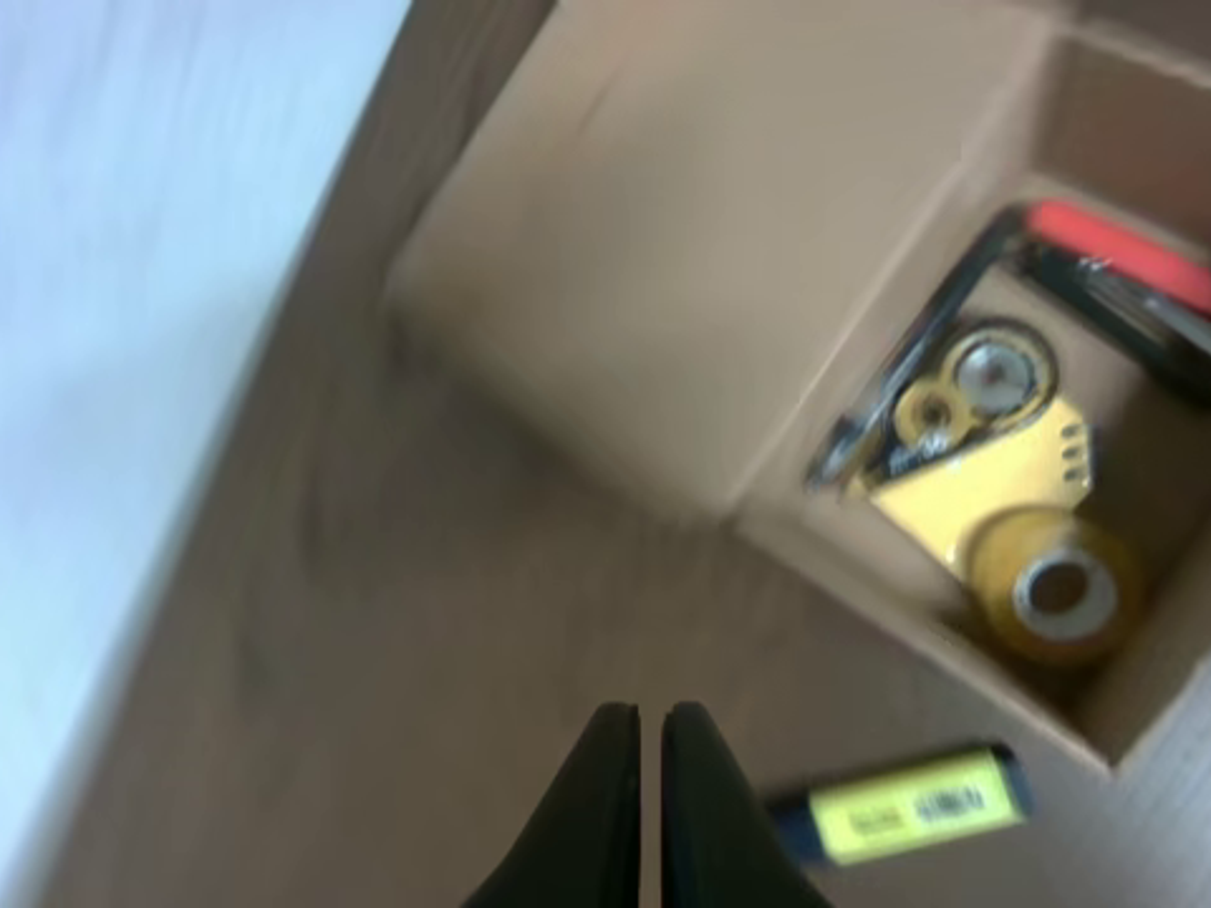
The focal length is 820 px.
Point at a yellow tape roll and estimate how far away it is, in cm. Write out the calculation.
Pixel: (1055, 578)
Opposite edges: (970, 587), (1141, 587)
Apparent size = 1141 − 970 = 171 px
Physical size ≈ 6.3 cm
Depth = focal length × physical size / apparent size = 820 × 6.3 / 171 = 30.2 cm
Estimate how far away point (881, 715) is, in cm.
34.4
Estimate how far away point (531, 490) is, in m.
0.416
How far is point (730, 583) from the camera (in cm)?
37.4
